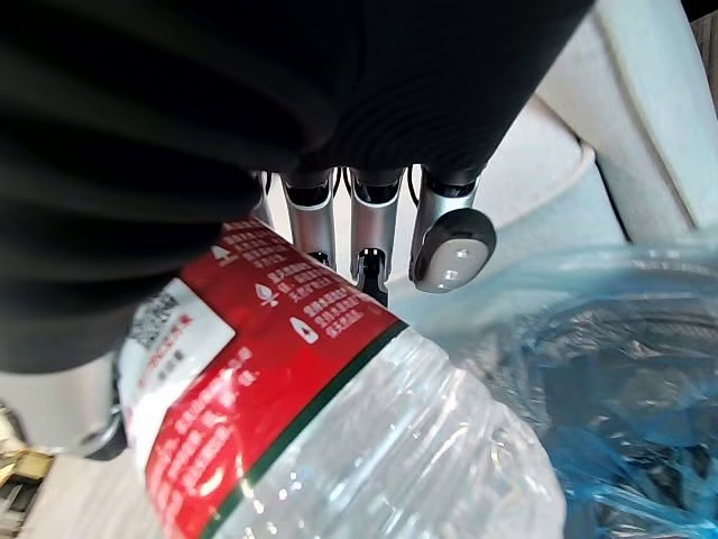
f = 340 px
Input: how far away is the surface at 110,411 from the camera in this shot
Answer in cm.
Output: 8.2
Input: Camera distance of the surface at 596,217? Answer in cm.
Output: 26.7
Input: Quick one: depth of the surface at 421,513? Answer in cm.
Output: 6.6
Input: From the camera's point of view, is the surface at 247,288 more than 20 cm away?
Output: No.
Input: Determine the distance from the surface at 213,142 to the surface at 328,294. Answer in cm.
Output: 4.5
Input: Give an estimate of the distance between the surface at 596,217 and the surface at 412,362. Answer in cm.
Output: 27.2
Input: how far away is the surface at 110,411 from the surface at 421,513
Answer in cm.
Output: 7.5
